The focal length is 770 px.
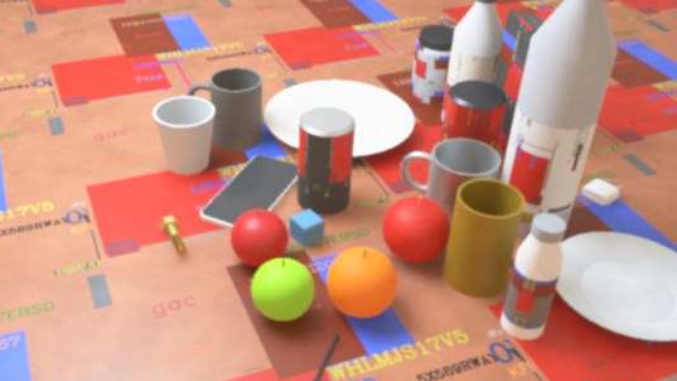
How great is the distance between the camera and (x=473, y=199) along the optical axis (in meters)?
0.845

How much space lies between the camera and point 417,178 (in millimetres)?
1023

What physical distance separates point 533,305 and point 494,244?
0.074 meters

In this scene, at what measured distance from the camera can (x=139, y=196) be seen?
95.7cm

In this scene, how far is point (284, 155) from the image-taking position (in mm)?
1050

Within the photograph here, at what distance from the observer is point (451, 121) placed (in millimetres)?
996

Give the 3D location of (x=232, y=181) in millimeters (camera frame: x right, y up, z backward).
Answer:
(-136, 12, -981)

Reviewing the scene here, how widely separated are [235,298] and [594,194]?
0.482 m

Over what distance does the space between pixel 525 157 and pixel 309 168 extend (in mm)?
246

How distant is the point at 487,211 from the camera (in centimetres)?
85.5

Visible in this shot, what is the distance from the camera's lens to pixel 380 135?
1098 millimetres

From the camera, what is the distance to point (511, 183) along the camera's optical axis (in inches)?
35.70

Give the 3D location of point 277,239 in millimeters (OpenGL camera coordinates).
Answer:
(-66, -53, -833)

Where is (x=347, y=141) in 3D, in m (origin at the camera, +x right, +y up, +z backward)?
(0.010, 0.056, -0.889)

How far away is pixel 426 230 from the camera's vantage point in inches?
33.05
